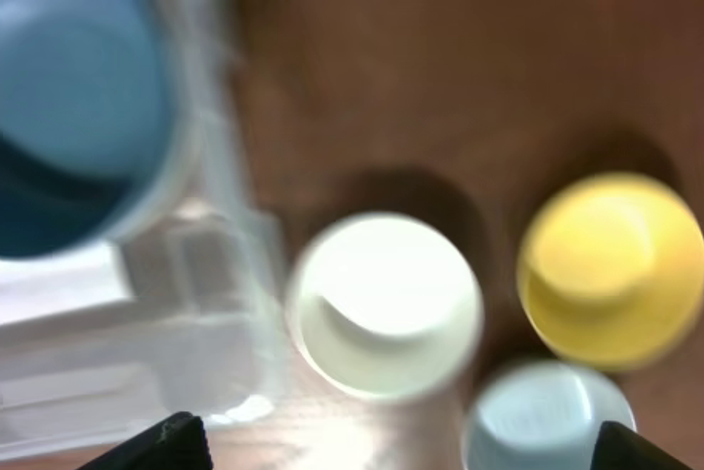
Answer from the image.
Would turning the camera right swing it toward or away from the light blue cup at (43,110)? Answer in JSON.
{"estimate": "away from"}

A cursor meant for the light blue cup at (43,110) was placed on the yellow cup at (615,256) by mistake. Which direction, as seen in this photo, corrects it: left or right? Answer in JSON.
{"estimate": "left"}

